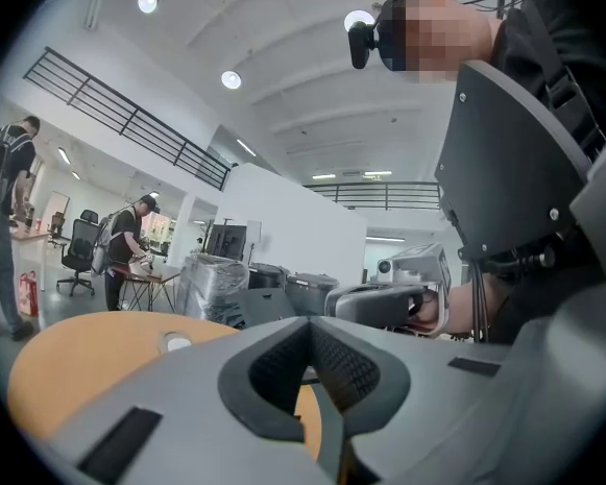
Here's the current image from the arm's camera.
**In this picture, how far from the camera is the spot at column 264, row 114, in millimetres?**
6554 millimetres.

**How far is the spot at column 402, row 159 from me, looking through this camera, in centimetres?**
705.0 centimetres.

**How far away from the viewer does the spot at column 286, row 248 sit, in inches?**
164.6 inches.

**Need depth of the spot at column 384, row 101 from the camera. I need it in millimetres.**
4509 millimetres.

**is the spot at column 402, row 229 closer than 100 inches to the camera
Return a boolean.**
False

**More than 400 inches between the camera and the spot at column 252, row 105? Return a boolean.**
False

